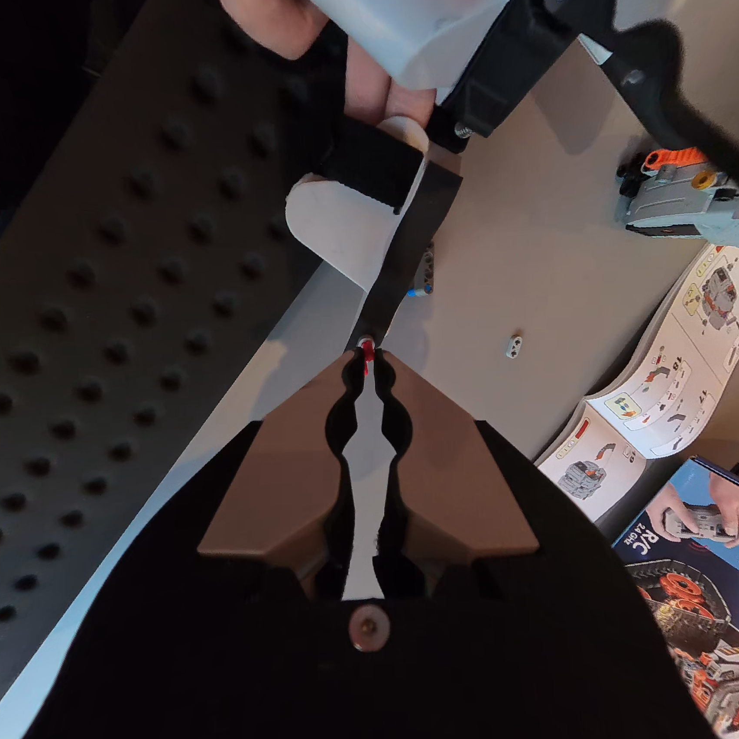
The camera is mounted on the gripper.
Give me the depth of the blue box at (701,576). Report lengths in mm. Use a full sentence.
The z-distance from the camera to the blue box at (701,576) is 279 mm.
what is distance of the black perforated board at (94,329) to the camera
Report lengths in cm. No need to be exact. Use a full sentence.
The estimated depth of the black perforated board at (94,329) from the camera is 15 cm.
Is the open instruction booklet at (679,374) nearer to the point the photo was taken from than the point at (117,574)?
No.
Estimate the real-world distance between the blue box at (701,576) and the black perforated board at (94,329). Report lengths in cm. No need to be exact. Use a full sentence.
As the crow flies, the blue box at (701,576) to the black perforated board at (94,329) is 46 cm.
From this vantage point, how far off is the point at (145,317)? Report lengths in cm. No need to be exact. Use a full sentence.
The point at (145,317) has a depth from the camera of 15 cm.
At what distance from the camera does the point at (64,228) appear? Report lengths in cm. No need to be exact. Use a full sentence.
The camera is separated from the point at (64,228) by 14 cm.
